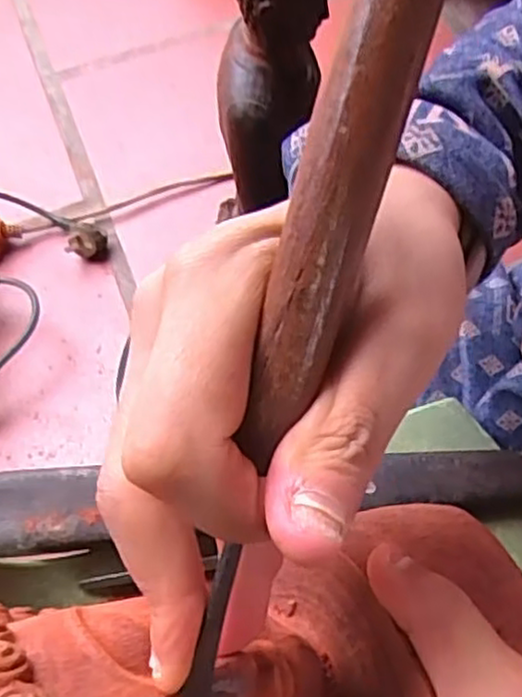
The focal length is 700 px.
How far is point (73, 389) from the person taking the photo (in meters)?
0.708

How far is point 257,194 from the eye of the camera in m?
0.486

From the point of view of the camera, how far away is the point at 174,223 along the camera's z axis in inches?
31.71

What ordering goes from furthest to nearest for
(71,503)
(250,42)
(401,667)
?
(250,42)
(71,503)
(401,667)

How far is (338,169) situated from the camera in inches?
5.19

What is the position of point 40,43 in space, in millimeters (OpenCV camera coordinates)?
(-269, -374, 961)

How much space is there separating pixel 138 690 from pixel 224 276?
97 millimetres

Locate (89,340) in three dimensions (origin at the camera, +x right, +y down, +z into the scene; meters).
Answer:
(-0.169, -0.005, 0.735)

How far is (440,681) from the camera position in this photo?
0.184 metres

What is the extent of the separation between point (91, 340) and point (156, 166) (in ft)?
0.729

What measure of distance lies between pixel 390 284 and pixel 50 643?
0.114 meters

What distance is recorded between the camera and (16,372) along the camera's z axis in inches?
28.48

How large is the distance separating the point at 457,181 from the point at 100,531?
9.04 inches

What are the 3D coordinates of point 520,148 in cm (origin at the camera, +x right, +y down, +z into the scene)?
(9.6, -7.3, 25.7)

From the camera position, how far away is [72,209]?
2.695 ft

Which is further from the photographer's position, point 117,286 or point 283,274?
point 117,286

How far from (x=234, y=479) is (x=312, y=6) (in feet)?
1.239

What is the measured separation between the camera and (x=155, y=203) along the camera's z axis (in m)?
0.815

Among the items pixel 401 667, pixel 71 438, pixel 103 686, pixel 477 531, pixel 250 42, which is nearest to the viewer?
pixel 103 686

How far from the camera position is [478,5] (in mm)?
941

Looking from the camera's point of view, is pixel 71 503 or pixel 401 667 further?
pixel 71 503

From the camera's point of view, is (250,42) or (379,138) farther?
(250,42)

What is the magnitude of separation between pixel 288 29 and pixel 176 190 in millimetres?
387
